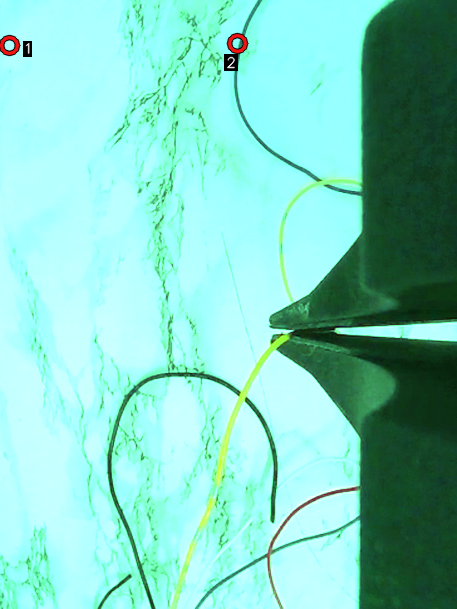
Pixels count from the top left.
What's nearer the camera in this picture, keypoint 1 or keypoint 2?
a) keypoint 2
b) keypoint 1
a
